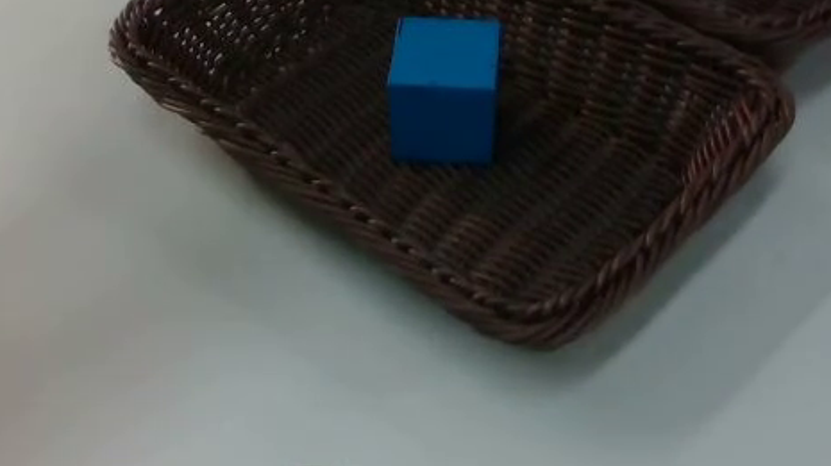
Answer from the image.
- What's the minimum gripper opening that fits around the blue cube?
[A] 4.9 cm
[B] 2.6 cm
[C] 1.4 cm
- A
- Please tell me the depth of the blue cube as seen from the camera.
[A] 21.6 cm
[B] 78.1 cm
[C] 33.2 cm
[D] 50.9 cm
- D
